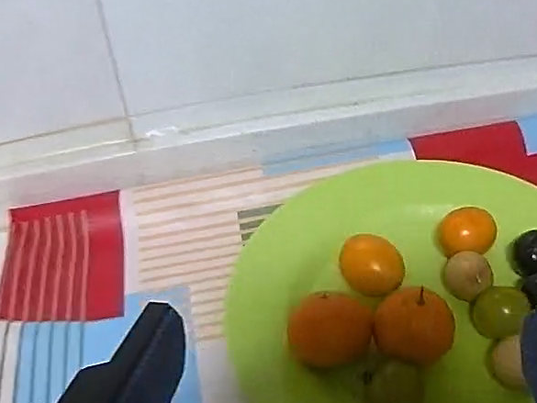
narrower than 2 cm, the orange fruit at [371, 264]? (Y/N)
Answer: N
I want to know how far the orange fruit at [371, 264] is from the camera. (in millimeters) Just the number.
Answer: 292
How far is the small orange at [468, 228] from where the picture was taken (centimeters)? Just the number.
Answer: 31.0
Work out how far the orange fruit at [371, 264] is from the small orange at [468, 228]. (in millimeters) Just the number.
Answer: 60
